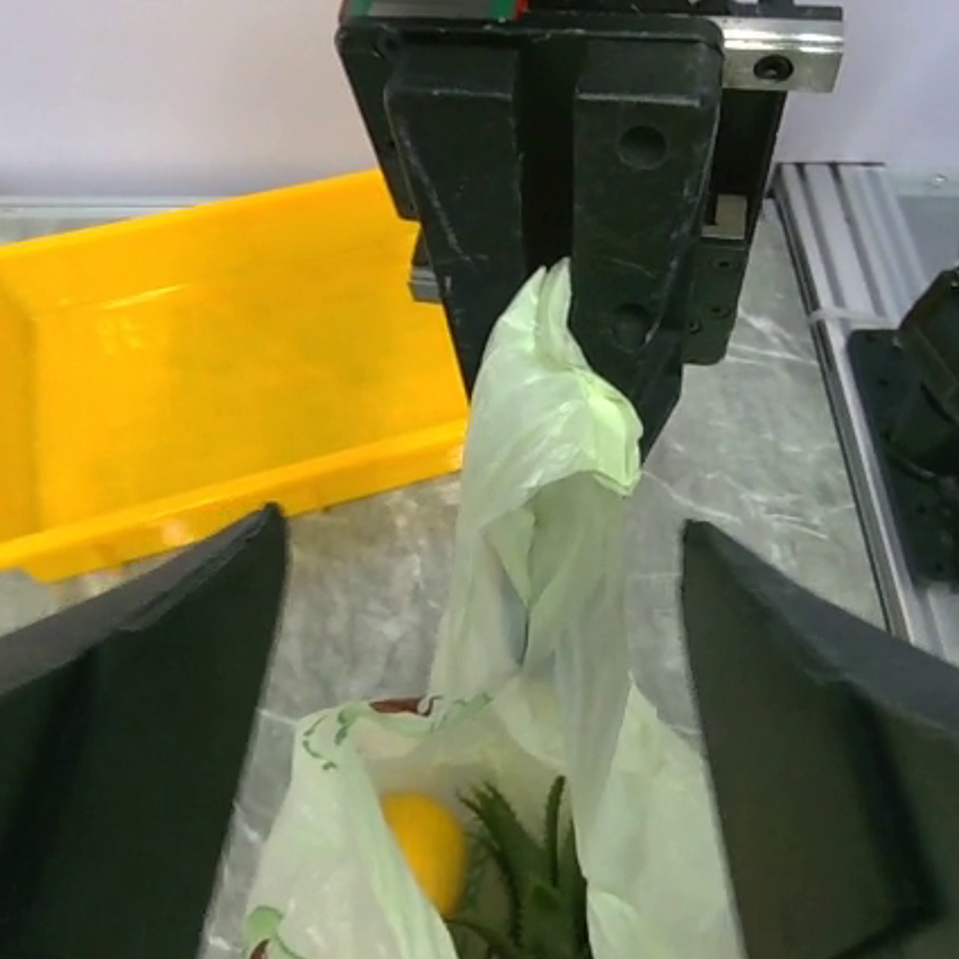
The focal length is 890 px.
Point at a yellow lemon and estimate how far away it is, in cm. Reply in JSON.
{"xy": [427, 842], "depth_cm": 38.4}
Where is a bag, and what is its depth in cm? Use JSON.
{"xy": [553, 441], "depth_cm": 15.5}
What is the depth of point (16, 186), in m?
0.748
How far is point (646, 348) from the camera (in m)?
0.159
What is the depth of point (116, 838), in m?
0.090
